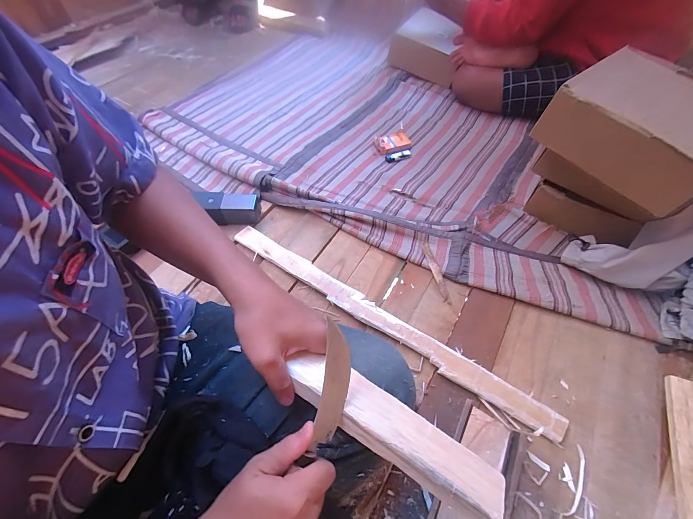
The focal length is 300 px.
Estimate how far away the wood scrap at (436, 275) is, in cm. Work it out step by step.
Edges: (422, 240), (450, 305)
Actual size ~ 14.9 cm
Size in pixels = sqrt((450 - 422)**2 + (305 - 240)**2) = 71 px
Depth = focal length * actual size / size in pixels = 300 * 14.9 / 71 = 63.0 cm
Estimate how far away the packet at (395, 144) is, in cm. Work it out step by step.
Edges: (375, 147), (409, 138)
Actual size ~ 10.1 cm
Size in pixels = sqrt((409 - 375)**2 + (147 - 138)**2) = 35 px
Depth = focal length * actual size / size in pixels = 300 * 10.1 / 35 = 86.6 cm
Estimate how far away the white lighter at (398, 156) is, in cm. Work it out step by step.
Edges: (385, 159), (411, 153)
Actual size ~ 7.8 cm
Size in pixels = sqrt((411 - 385)**2 + (159 - 153)**2) = 27 px
Depth = focal length * actual size / size in pixels = 300 * 7.8 / 27 = 86.7 cm
